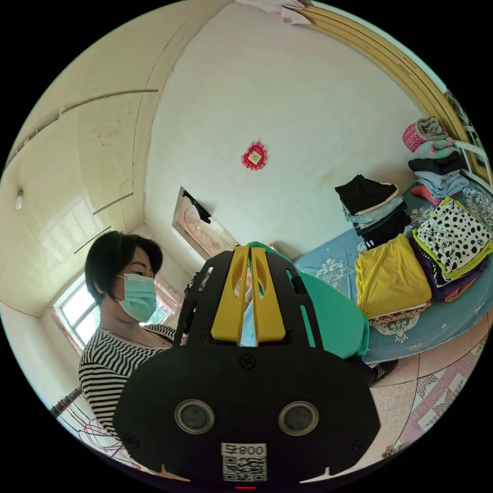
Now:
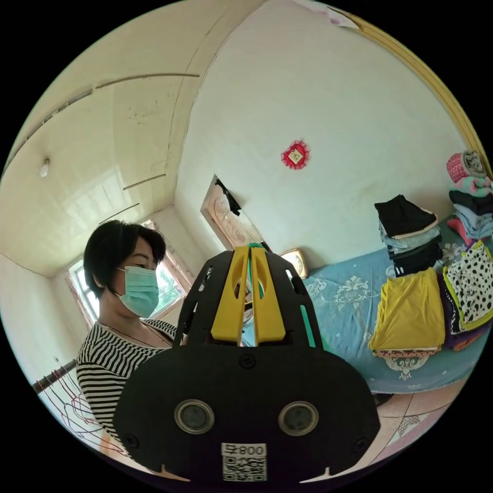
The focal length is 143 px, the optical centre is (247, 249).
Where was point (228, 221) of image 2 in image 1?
[200, 231]
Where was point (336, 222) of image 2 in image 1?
[302, 213]
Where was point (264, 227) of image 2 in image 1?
[236, 230]
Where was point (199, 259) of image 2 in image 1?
[179, 273]
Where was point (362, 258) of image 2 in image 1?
[333, 241]
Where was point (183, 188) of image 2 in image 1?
[152, 205]
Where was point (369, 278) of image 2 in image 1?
[343, 257]
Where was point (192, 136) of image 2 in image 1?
[155, 151]
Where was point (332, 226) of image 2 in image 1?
[299, 217]
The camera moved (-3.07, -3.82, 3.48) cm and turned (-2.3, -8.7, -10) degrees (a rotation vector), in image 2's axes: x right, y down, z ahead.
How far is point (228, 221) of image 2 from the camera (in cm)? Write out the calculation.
Match in image 1: (200, 231)
Lens distortion: small
Corrected for the turn = (200, 231) rotated by (2.3, 8.7, 10) degrees = (227, 220)
Shift in x = 227 - 228 = -1 px, too small to triangulate
Depth ~ 224.3 cm
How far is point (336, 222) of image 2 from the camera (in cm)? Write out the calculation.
Match in image 1: (302, 213)
Lens distortion: too large to triangulate
Depth ~ 104.2 cm
